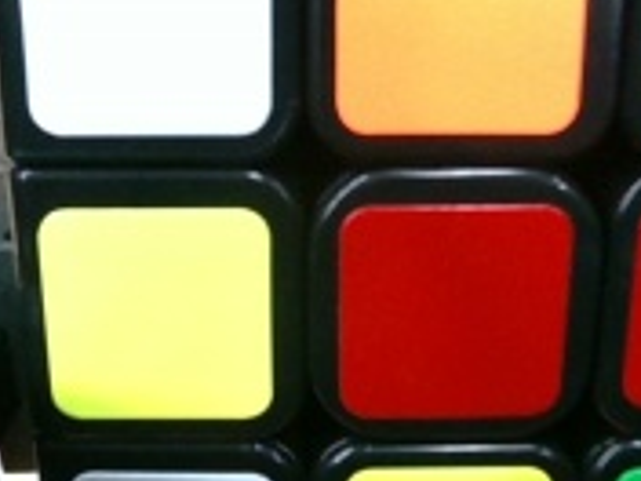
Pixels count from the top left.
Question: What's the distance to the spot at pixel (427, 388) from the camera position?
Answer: around 7.5 cm

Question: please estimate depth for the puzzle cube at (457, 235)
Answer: around 7.0 cm

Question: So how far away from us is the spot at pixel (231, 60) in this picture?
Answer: around 6.6 cm

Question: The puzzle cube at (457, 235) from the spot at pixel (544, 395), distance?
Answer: around 1.8 cm

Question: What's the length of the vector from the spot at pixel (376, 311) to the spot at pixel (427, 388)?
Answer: around 0.9 cm

